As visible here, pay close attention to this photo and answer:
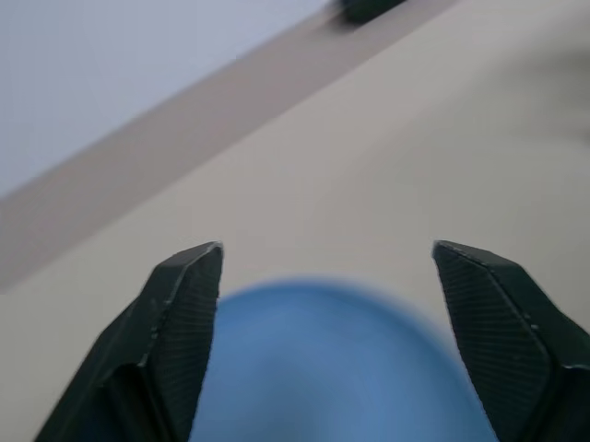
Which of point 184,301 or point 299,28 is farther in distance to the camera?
point 299,28

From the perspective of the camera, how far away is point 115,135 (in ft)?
1.630

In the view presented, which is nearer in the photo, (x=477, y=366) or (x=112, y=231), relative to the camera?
(x=477, y=366)

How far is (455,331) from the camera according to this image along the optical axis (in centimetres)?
9.1

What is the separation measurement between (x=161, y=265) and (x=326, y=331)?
0.434ft

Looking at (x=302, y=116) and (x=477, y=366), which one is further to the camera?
(x=302, y=116)

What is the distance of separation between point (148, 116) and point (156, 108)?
20 mm

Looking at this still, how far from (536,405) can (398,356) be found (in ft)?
0.378

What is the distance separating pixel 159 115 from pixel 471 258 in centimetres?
50.2

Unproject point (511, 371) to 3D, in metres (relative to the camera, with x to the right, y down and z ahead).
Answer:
(0.041, 0.028, 0.067)

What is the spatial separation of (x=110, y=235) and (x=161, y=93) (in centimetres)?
26.7

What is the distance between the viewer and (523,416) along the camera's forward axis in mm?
64

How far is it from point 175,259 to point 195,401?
0.031 m

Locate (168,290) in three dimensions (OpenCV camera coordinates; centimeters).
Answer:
(-2.4, 1.3, 6.9)

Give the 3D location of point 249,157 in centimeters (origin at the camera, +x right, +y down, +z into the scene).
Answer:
(-4.4, -6.4, 35.5)

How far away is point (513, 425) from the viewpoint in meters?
0.067

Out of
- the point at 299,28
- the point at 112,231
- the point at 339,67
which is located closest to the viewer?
the point at 112,231

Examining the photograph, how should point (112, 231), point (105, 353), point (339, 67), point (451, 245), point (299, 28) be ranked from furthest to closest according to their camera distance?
point (299, 28), point (339, 67), point (112, 231), point (451, 245), point (105, 353)

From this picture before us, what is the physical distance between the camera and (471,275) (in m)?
0.081

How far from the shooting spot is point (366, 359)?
0.176m

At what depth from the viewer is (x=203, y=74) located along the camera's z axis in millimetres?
535

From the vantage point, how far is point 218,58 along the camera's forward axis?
0.537 m

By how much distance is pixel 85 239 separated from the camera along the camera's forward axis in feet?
1.125
